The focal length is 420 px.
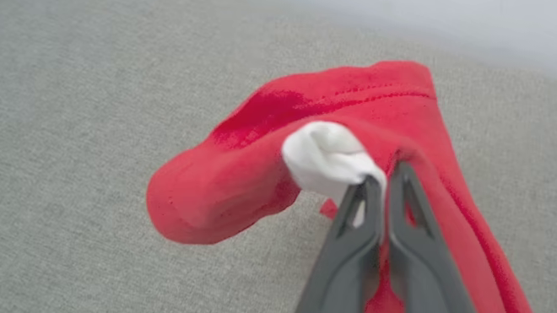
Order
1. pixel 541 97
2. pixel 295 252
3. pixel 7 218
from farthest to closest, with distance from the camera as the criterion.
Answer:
pixel 541 97 > pixel 7 218 > pixel 295 252

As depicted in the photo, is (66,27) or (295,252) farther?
(66,27)

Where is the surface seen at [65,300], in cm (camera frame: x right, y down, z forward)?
(-11.5, 8.0, 26.0)

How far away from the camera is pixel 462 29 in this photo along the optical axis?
53.1cm

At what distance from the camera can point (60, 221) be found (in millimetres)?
287

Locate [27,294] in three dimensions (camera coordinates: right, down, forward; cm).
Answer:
(-13.7, 7.7, 26.5)

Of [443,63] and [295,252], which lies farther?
[443,63]

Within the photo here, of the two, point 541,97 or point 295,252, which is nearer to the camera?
point 295,252

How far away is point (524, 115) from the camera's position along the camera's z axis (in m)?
0.32

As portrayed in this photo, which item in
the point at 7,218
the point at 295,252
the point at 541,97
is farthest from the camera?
the point at 541,97

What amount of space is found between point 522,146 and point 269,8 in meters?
0.28

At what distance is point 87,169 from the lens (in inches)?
12.11

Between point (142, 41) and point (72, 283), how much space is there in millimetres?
209

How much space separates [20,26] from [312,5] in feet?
1.17

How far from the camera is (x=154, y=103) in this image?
0.34 m

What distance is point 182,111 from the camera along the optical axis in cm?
33.2

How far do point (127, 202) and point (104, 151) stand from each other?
1.87 inches

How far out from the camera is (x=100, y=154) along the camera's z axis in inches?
12.35

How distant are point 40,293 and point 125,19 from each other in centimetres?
24.6

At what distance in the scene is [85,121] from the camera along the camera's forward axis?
1.092 ft

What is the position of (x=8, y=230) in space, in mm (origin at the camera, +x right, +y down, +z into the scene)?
(-159, 44, 287)

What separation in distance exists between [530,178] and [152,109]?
0.29m

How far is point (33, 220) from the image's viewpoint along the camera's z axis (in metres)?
0.29
